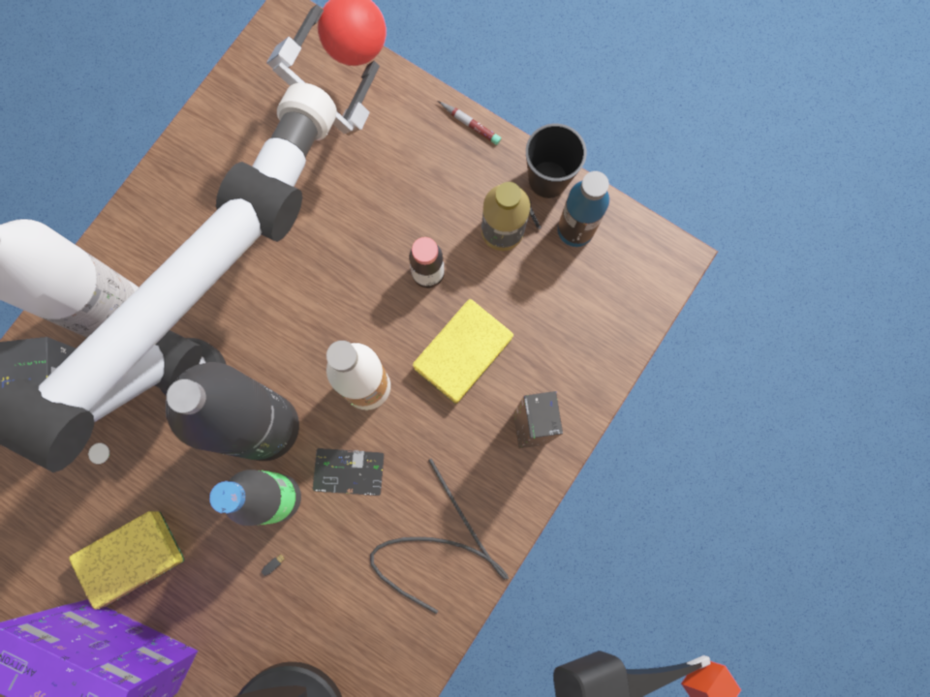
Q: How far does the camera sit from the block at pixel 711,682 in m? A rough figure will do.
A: 0.80 m
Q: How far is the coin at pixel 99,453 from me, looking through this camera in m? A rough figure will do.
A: 1.03 m
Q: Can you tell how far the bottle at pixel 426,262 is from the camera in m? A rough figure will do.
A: 0.98 m
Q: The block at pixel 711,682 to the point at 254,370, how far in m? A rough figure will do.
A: 0.65 m
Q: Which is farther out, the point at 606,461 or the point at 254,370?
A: The point at 606,461
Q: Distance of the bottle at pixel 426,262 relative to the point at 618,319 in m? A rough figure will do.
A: 0.27 m
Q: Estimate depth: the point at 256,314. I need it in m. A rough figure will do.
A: 1.07 m
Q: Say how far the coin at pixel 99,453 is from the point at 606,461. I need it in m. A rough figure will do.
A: 0.99 m
